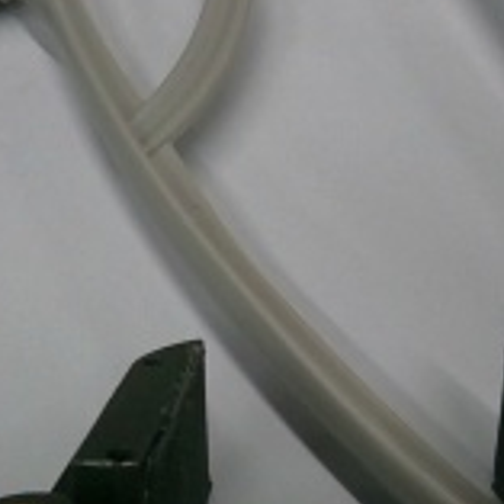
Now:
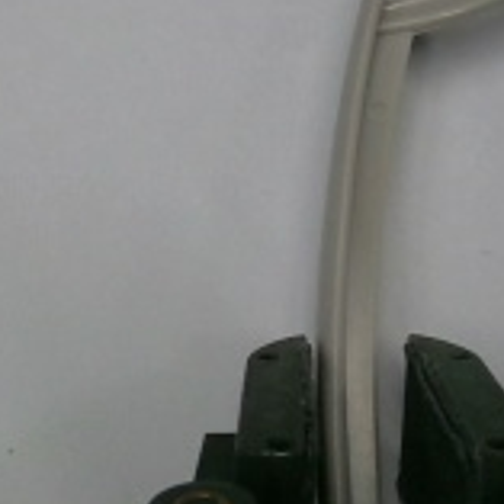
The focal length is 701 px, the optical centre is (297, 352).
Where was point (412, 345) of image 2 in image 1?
on the gripper
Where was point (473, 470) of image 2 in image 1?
on the gripper
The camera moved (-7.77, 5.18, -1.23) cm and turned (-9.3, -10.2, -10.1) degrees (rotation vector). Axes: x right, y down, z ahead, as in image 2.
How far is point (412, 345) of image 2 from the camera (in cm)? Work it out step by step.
In image 1: it moves with the camera, so can't triangulate
Depth by eye ≈ 9.1 cm
